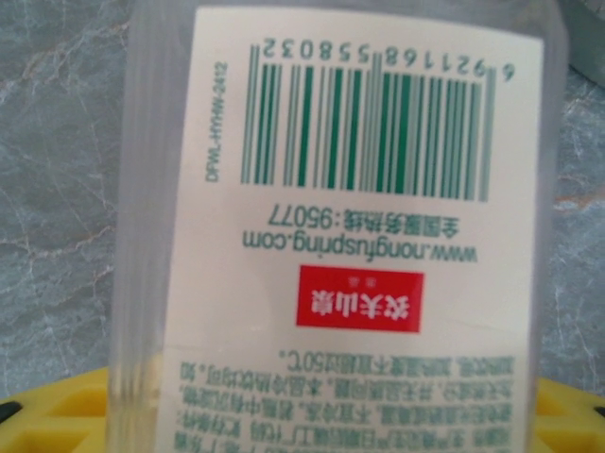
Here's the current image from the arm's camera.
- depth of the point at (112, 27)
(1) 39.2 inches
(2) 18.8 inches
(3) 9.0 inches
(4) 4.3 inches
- 4
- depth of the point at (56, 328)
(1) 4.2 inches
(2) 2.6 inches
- 1
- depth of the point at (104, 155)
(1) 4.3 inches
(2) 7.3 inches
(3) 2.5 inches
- 1
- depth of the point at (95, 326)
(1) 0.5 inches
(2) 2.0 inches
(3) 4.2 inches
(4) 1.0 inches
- 3
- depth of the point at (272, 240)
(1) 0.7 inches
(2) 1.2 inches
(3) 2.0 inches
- 3
